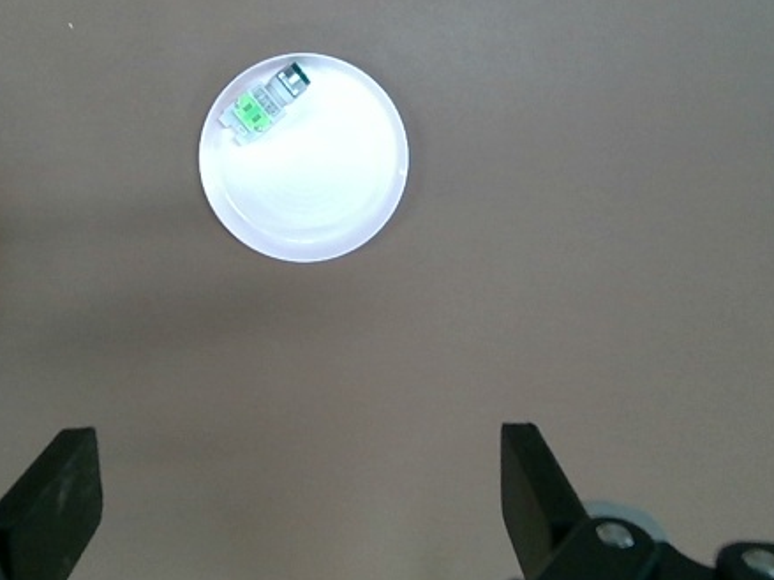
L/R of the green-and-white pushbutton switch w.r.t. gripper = left
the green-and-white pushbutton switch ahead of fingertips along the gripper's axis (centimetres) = 43.3
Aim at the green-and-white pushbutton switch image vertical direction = up
